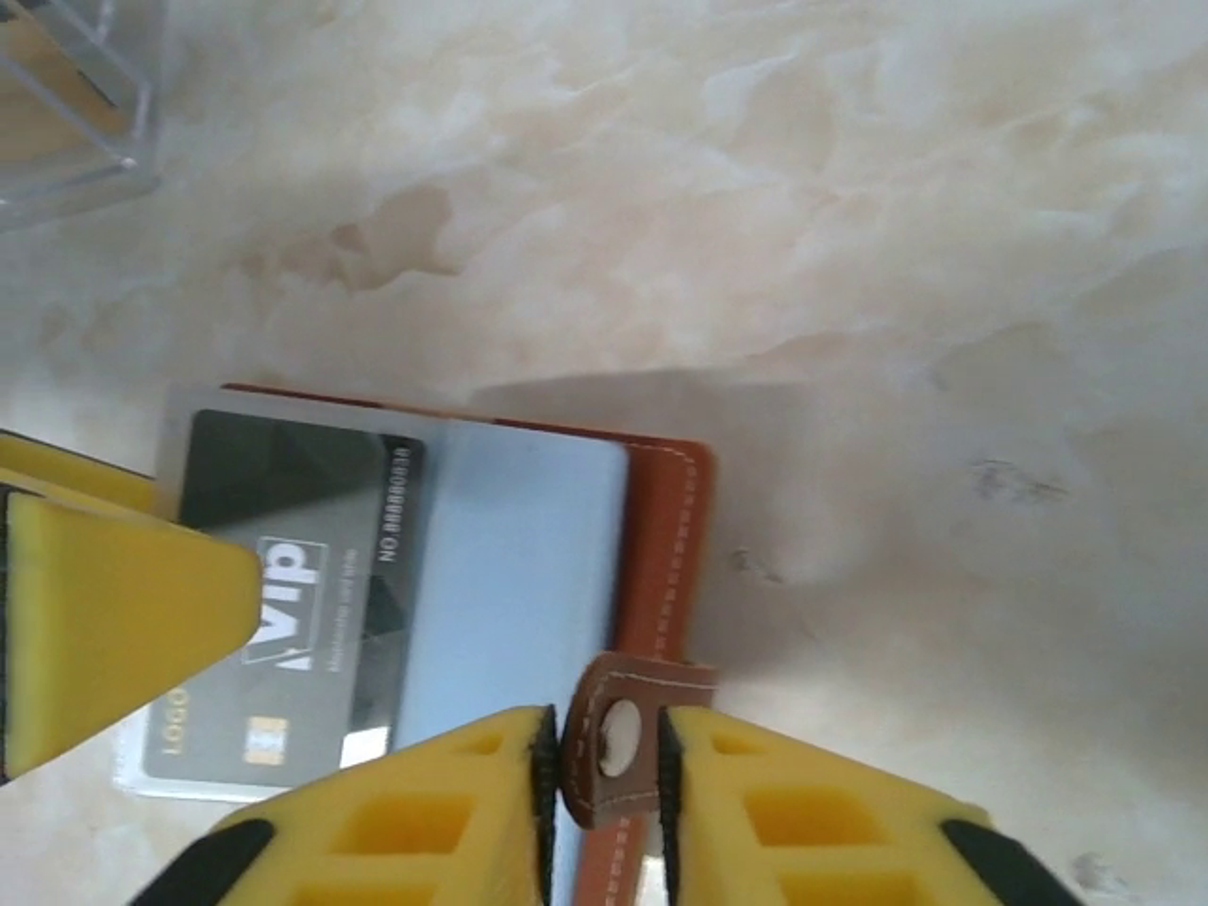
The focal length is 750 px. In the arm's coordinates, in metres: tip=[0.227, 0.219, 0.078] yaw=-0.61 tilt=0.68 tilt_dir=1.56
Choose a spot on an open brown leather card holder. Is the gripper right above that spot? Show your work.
Open brown leather card holder: pixel (661, 546)
Going straight down, the gripper lands at: (623, 732)
Error right in the picture: about -0.008 m (measured in the arm's xy plane; from this camera angle, the point appears right of the landing spot)
Error up in the picture: about 0.024 m
Picture right, in the arm's axes = (cos(yaw), sin(yaw)) = (cos(-0.61), sin(-0.61)) = (0.820, -0.573)
Picture up, in the arm's axes = (-sin(yaw), cos(yaw)) = (0.573, 0.820)
Move = error right * picture right + error up * picture up = -0.008 * (0.820, -0.573) + 0.024 * (0.573, 0.820) = (0.007, 0.024) m
New position = tip + move = (0.227, 0.219) + (0.007, 0.024) = (0.234, 0.243) m
Distance to move = sqrt(0.007^2 + 0.024^2) = 0.025 m
Lined up (within 0.02 m)? 0.025 >= 0.02, so no
